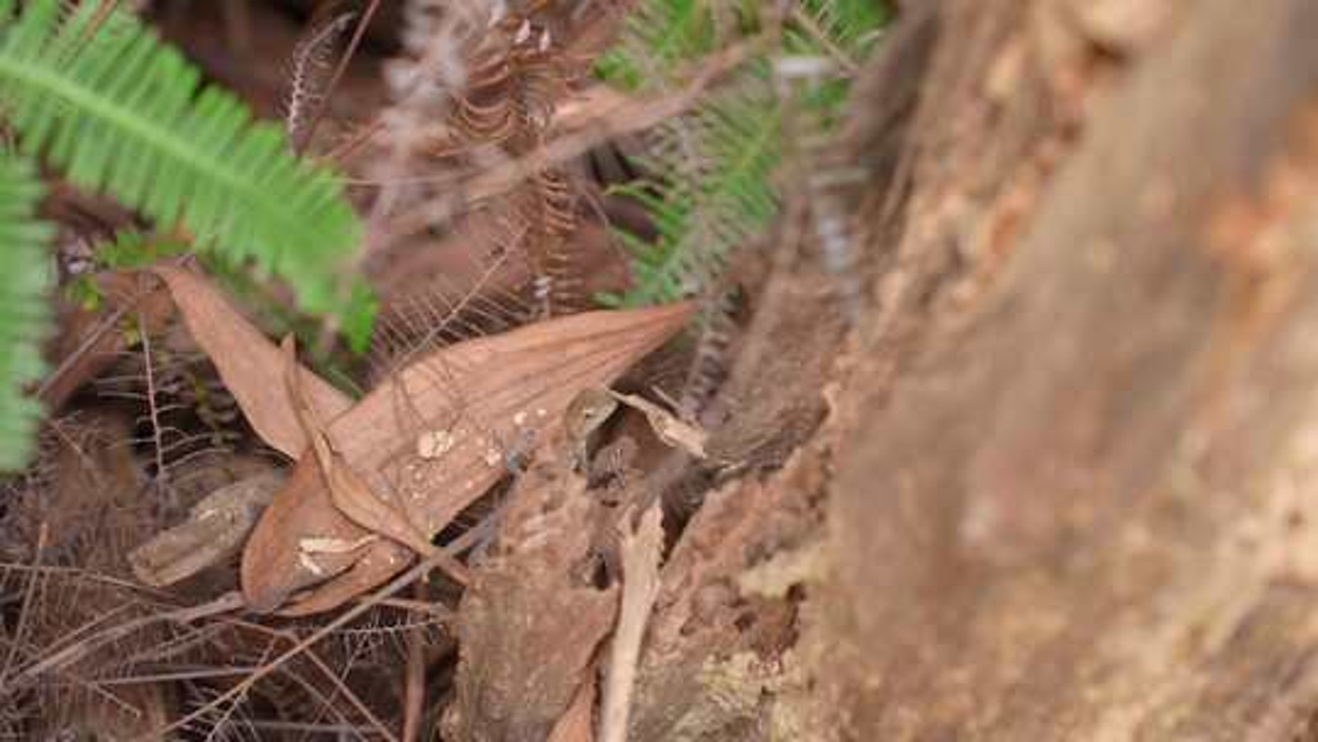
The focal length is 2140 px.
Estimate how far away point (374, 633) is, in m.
0.670
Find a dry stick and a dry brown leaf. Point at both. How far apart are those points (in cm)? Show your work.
Dry stick: pixel (572, 145), depth ≈ 62.0 cm
Dry brown leaf: pixel (247, 362), depth ≈ 65.2 cm
Difference across the image ≈ 11.8 cm
Depth difference = 65.2 − 62.0 = 3.2 cm
Total distance = √(difference across the image² + depth difference²) = √(11.8² + 3.2²) = 12.2 cm
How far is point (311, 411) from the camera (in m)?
0.647
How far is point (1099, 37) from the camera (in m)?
0.441
